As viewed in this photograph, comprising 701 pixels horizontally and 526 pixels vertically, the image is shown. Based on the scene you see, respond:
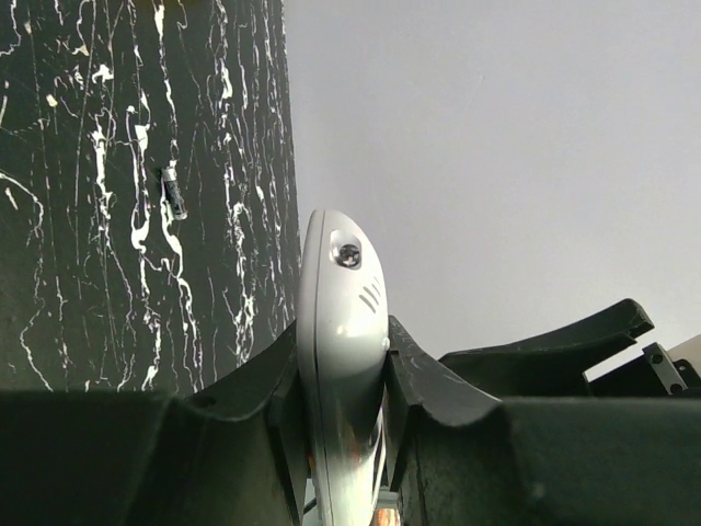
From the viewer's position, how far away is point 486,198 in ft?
2.45

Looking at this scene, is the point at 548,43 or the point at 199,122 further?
the point at 548,43

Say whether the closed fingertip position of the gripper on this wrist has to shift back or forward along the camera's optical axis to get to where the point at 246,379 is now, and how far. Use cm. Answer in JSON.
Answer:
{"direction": "back", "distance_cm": 6.4}

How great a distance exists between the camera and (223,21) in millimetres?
473

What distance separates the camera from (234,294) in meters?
0.47

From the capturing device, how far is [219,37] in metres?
0.46

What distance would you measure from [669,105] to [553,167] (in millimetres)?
203

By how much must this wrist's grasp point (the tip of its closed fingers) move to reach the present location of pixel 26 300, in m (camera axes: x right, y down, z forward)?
(-0.164, -0.002, 0.066)

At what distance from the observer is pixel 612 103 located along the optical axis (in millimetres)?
706

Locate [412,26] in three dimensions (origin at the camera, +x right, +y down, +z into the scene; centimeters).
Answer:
(10.6, -42.1, 74.2)

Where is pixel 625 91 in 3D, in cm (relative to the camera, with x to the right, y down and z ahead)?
(45.5, -29.2, 70.2)

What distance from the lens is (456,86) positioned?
0.74 m

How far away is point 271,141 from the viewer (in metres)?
0.62

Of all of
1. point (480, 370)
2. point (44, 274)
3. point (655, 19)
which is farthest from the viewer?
point (655, 19)

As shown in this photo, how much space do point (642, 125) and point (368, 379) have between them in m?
0.81

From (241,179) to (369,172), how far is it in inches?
12.70

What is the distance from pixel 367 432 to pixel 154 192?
0.29 meters

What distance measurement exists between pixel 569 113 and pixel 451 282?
1.140ft

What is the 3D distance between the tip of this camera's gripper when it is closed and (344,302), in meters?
0.06

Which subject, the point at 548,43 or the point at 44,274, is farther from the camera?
the point at 548,43

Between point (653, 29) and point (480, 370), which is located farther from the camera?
point (653, 29)

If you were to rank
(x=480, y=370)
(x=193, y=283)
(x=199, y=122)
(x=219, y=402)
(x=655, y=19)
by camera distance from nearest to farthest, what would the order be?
(x=219, y=402)
(x=480, y=370)
(x=193, y=283)
(x=199, y=122)
(x=655, y=19)

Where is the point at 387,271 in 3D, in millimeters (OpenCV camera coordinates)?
(64, 8, 780)

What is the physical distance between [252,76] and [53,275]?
1.348 feet

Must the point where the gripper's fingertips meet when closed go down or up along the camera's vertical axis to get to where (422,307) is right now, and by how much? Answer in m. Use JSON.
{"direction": "down", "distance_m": 0.054}

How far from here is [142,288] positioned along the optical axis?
0.31 meters

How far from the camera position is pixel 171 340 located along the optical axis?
0.34m
